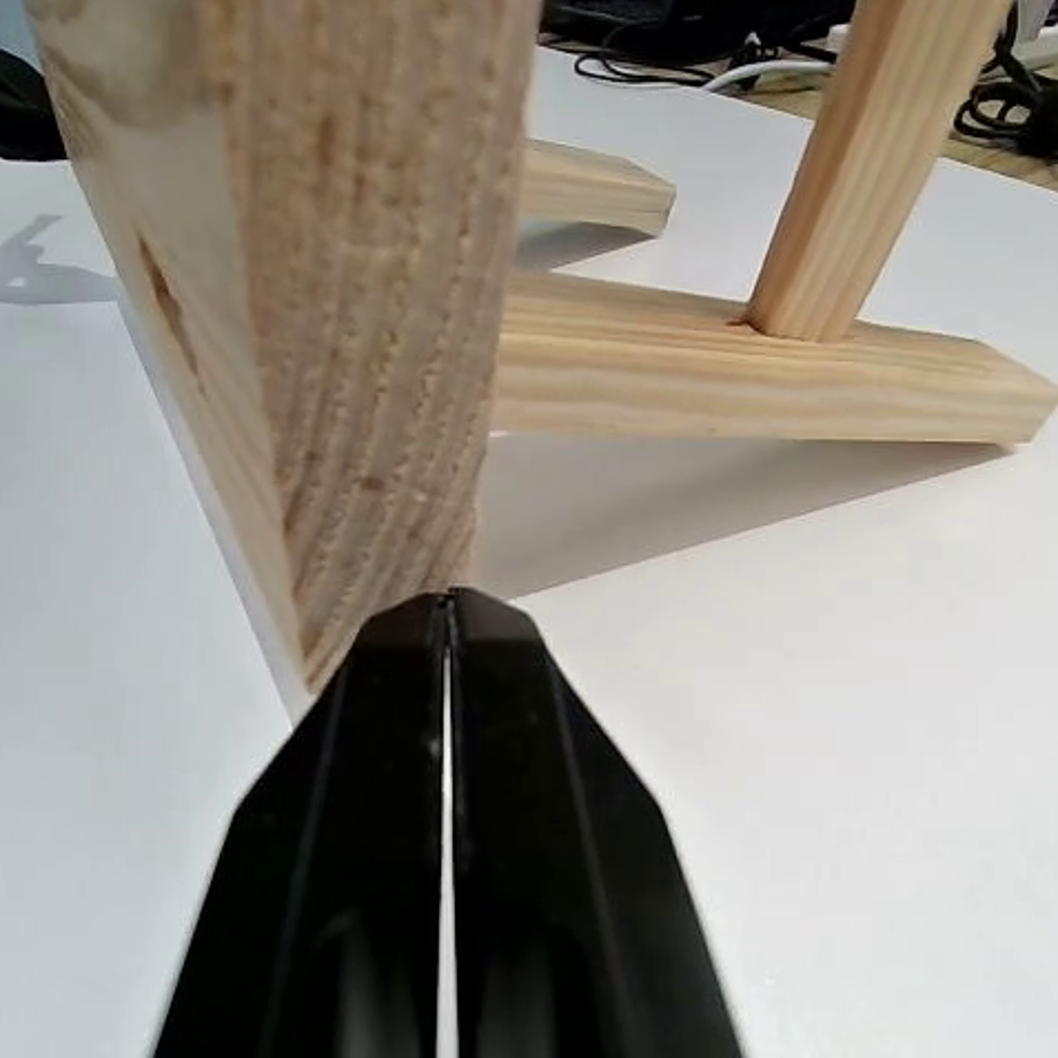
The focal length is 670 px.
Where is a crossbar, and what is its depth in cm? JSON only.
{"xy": [868, 147], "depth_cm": 13.2}
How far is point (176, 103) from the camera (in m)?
0.08
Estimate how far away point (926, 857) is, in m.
0.13
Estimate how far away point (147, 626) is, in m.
0.17
